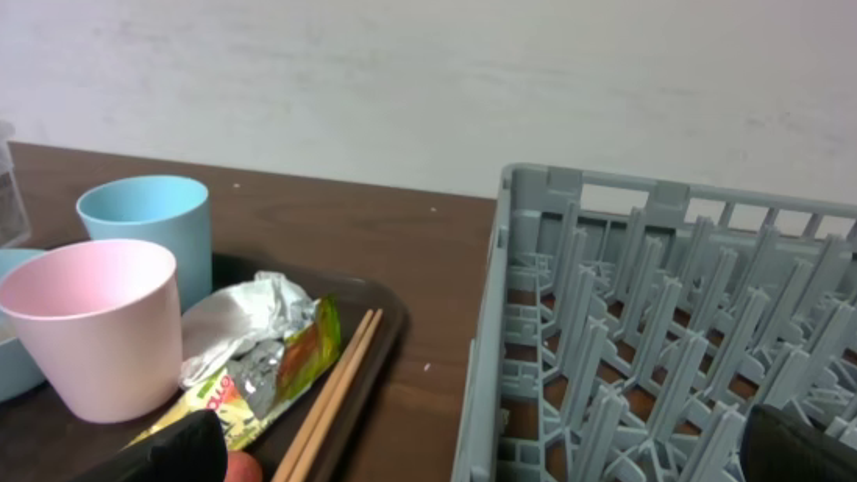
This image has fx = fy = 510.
forward fingertip travel left to the pinkish-white plastic cup = 13 centimetres
the bowl @ x=16, y=376 lateral offset from jaws = 26 centimetres left
the pinkish-white plastic cup horizontal offset from tool tip = 20 centimetres left
